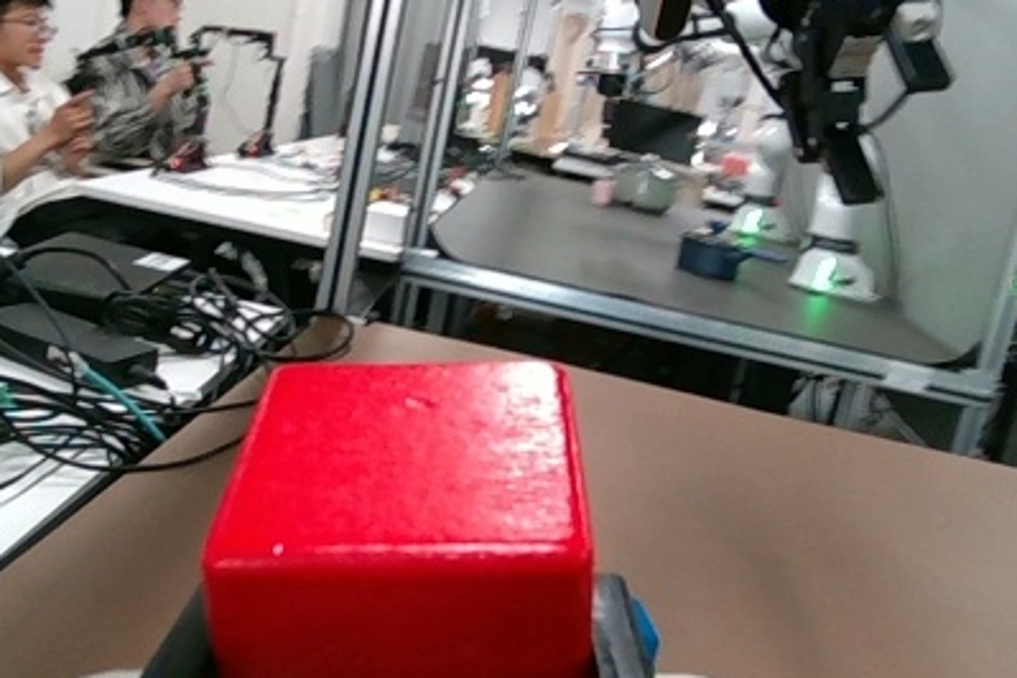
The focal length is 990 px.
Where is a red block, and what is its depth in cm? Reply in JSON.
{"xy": [396, 559], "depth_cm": 11.8}
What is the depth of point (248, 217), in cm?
206.4
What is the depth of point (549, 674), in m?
0.123
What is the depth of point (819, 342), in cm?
196.0
